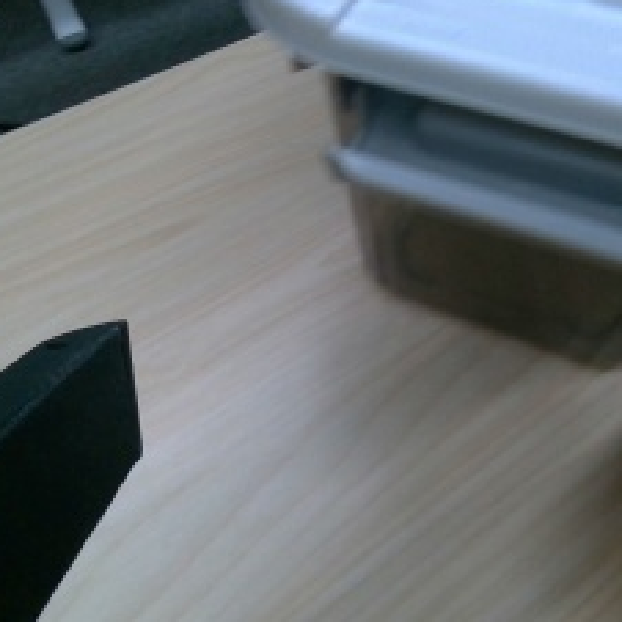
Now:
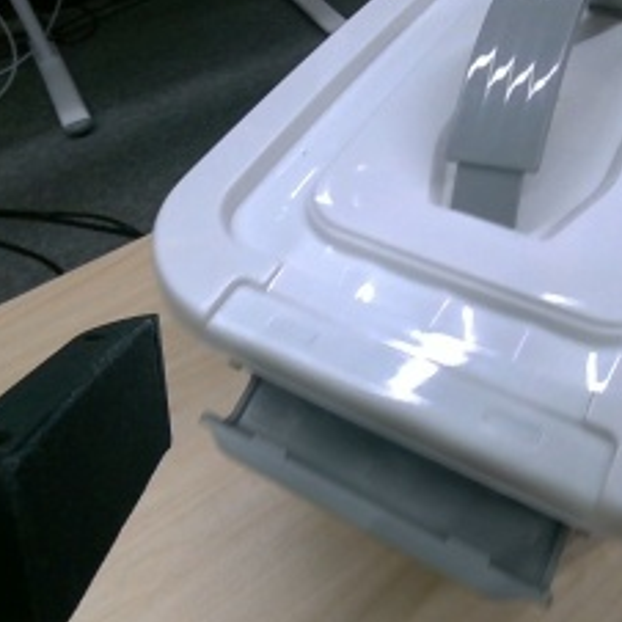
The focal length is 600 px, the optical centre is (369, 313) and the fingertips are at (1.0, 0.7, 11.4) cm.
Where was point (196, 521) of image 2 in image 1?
[214, 321]
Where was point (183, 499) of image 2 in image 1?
[202, 302]
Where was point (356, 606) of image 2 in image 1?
[378, 394]
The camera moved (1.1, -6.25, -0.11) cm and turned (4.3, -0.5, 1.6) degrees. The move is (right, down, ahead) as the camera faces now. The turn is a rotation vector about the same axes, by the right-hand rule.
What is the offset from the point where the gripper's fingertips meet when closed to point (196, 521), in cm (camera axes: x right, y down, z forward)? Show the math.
Same point in image 1: (214, 321)
Lens distortion: small
Without the rotation = (214, 321) rotated by (-4.3, 0.5, -1.6) degrees = (220, 370)
Parallax in y = 370 - 521 = -151 px
Pixels from centre = 370 - 313 = 57 px
Depth = (focal length * move down - pixels from centre * move ahead) / parallax = (600 * (-6.25) - 57 * (-0.11)) / (-151) = (-3750 - (-6.27)) / (-151) = -3743.73 / (-151) = 24.8 cm
Right of the camera = (x - centre x) * depth / focal length = (196 - 369) * 24.8 / 600 = -7.2 cm
Down from the camera = (y - centre y) * depth / focal length = (521 - 313) * 24.8 / 600 = 8.6 cm
From the fingertips = (right, down, depth) - fingertips = (-7.2, 8.6, 24.8) - (1.0, 0.7, 11.4) = (-8.2, 7.9, 13.4) cm
If I closed now, would that point be between the fingertips? no
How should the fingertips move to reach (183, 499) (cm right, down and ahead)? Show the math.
Same point in image 1: (202, 302)
Lens distortion: small
Without the rotation = (202, 302) rotated by (-4.3, 0.5, -1.6) degrees = (208, 352)
Parallax in y = 352 - 499 = -147 px
Pixels from centre = 352 - 313 = 39 px
Depth = (focal length * move down - pixels from centre * move ahead) / parallax = (600 * (-6.25) - 39 * (-0.11)) / (-147) = (-3750 - (-4.29)) / (-147) = -3745.71 / (-147) = 25.5 cm
Right of the camera = (x - centre x) * depth / focal length = (183 - 369) * 25.5 / 600 = -7.9 cm
Down from the camera = (y - centre y) * depth / focal length = (499 - 313) * 25.5 / 600 = 7.9 cm
From the fingertips = (right, down, depth) - fingertips = (-7.9, 7.9, 25.5) - (1.0, 0.7, 11.4) = (-8.9, 7.2, 14.1) cm
If I closed now, would that point be between the fingertips? no
